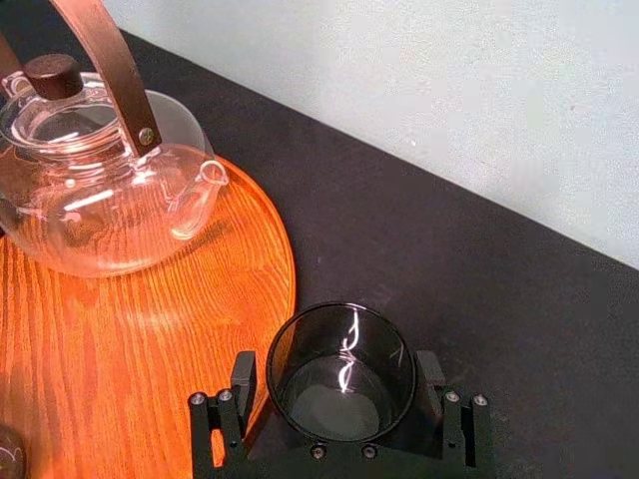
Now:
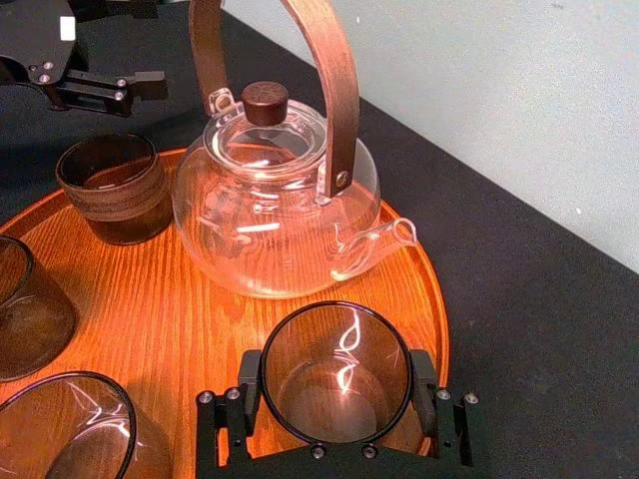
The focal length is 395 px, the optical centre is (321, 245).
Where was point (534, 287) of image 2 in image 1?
[378, 216]
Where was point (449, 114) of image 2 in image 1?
[288, 72]
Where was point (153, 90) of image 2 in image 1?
out of view
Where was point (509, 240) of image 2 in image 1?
[355, 180]
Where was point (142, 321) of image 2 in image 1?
out of view
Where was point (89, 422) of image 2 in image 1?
out of view
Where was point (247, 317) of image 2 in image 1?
[102, 299]
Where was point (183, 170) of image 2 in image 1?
out of view
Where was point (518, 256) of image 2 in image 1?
[363, 192]
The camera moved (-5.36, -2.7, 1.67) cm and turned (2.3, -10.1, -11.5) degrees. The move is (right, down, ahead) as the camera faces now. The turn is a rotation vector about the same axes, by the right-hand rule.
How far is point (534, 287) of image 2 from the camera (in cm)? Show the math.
In image 1: (378, 216)
Lens distortion: small
With the camera's turn undone = (378, 216) rotated by (-2.3, 10.1, 11.5) degrees = (454, 251)
Parallax in x = 454 - 534 = -80 px
Pixels from centre = 454 - 321 = 133 px
Depth = (focal length * move right - pixels from centre * move ahead) / parallax = (395 * (-5.36) - 133 * 1.67) / (-80) = (-2117.2 - 222.11) / (-80) = -2339.31 / (-80) = 29.2 cm
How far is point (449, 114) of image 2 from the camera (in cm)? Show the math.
In image 1: (288, 72)
Lens distortion: small
With the camera's turn undone = (288, 72) rotated by (-2.3, 10.1, 11.5) degrees = (391, 93)
Parallax in x = 391 - 449 = -58 px
Pixels from centre = 391 - 321 = 70 px
Depth = (focal length * move right - pixels from centre * move ahead) / parallax = (395 * (-5.36) - 70 * 1.67) / (-58) = (-2117.2 - 116.9) / (-58) = -2234.1 / (-58) = 38.5 cm
